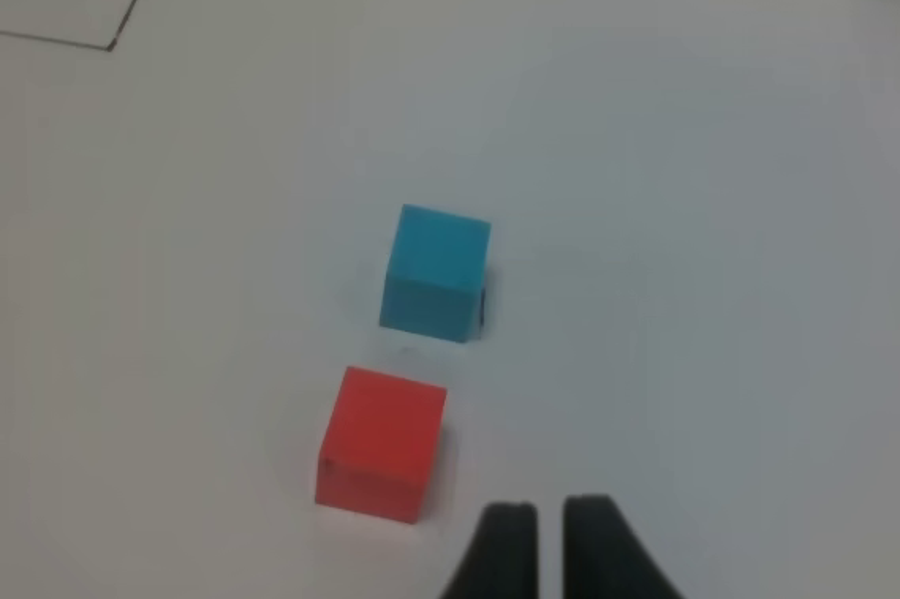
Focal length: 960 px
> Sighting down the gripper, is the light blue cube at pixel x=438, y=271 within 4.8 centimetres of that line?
no
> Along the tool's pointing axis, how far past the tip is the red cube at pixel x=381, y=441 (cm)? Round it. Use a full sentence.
Depth-wise, along the approach, the red cube at pixel x=381, y=441 lies in front of the fingers by 21 centimetres.
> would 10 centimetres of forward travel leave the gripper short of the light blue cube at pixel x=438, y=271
yes
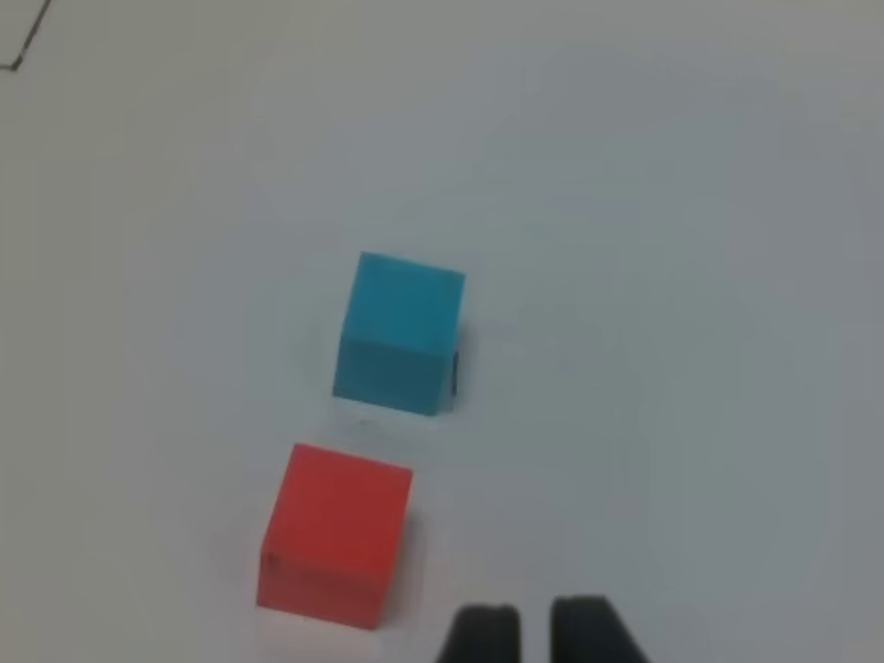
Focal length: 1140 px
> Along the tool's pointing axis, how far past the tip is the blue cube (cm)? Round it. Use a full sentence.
Depth-wise, along the approach, the blue cube lies in front of the fingers by 29 centimetres.
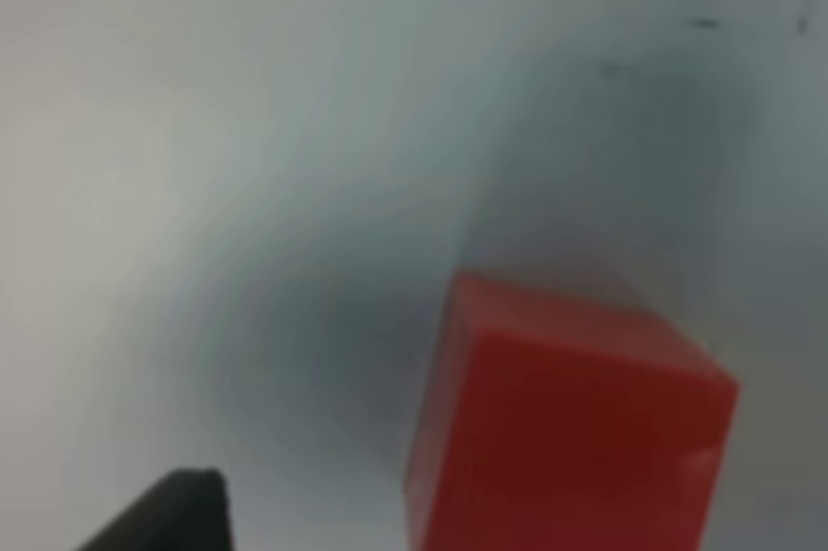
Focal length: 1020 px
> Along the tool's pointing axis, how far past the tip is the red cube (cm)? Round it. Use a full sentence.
Depth-wise, along the approach, the red cube lies in front of the fingers by 2 centimetres.
